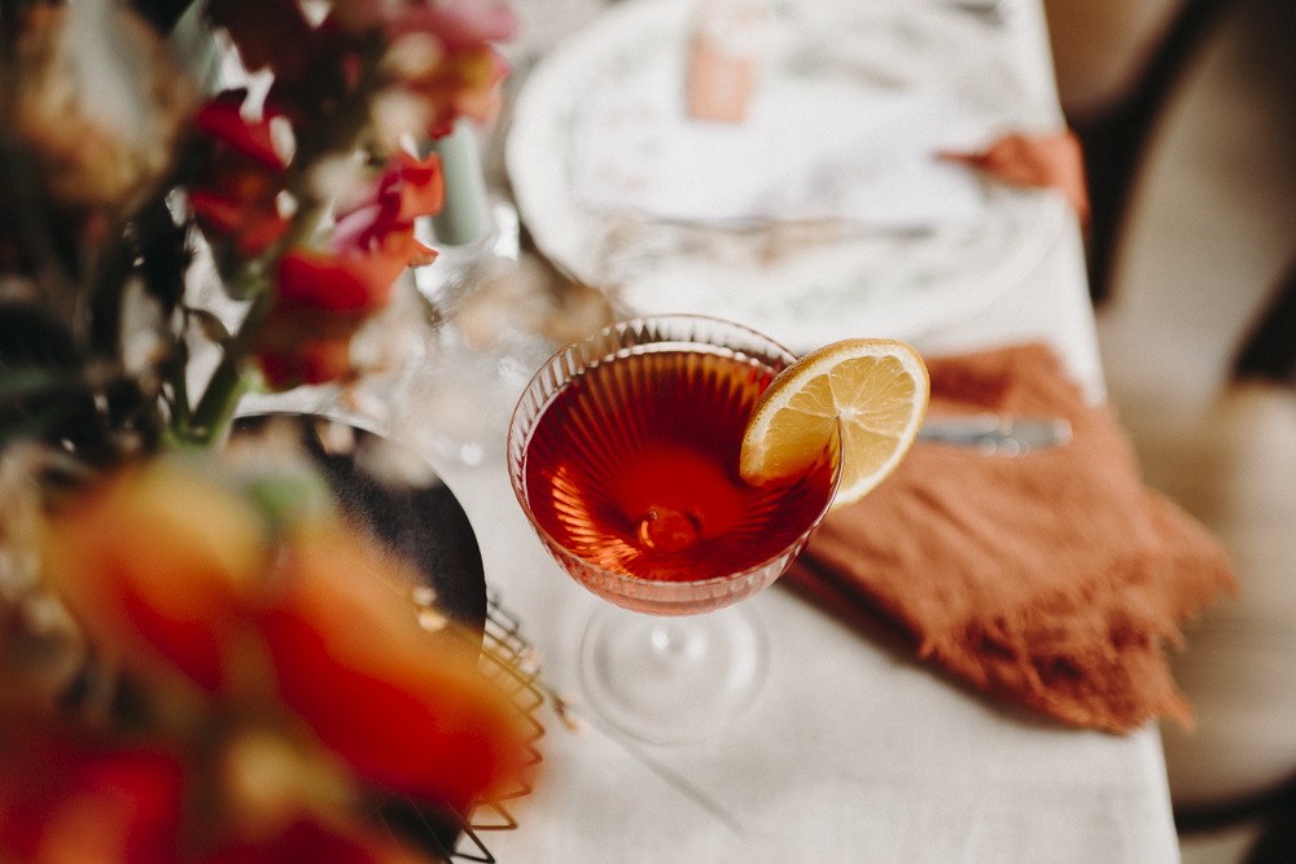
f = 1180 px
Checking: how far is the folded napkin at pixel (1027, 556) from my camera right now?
About 15.1 inches from the camera.
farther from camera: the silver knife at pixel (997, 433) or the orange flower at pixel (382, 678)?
The silver knife.
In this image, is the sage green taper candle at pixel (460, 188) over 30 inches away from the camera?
No.
